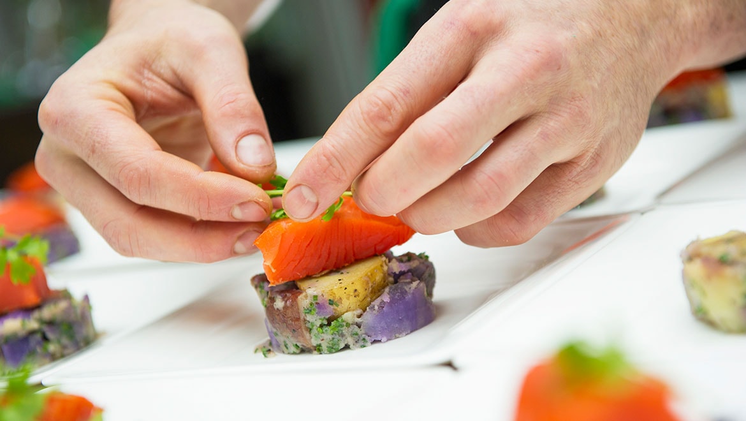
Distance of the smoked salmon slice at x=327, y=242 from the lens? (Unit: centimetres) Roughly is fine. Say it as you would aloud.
Forty-one centimetres
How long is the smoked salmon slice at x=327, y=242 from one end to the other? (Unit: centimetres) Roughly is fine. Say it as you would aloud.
Six centimetres
